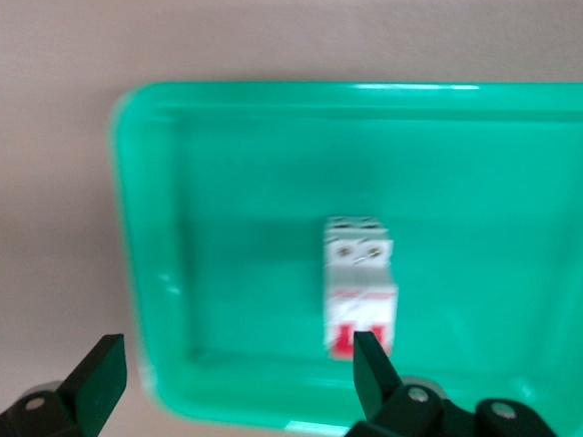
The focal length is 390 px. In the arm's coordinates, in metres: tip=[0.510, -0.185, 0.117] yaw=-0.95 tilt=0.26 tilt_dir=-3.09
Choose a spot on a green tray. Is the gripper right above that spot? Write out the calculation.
Green tray: pixel (143, 258)
Where the gripper would land: (271, 226)
Error right in the image ≈ -0.085 m
Error up in the image ≈ -0.016 m
Image right, in the arm's axes = (cos(yaw), sin(yaw)) = (cos(-0.95), sin(-0.95)) = (0.582, -0.813)
Image up, in the arm's axes = (-sin(yaw), cos(yaw)) = (0.813, 0.582)
Move = error right * image right + error up * image up = -0.085 * (0.582, -0.813) + (-0.016) * (0.813, 0.582) = (-0.062, 0.060) m
Goal = tip + move = (0.510, -0.185) + (-0.062, 0.060) = (0.448, -0.125) m
Distance to move = sqrt((-0.062)^2 + 0.060^2) = 0.086 m
Lined up (within 0.02 m)? 0.086 >= 0.02, so no
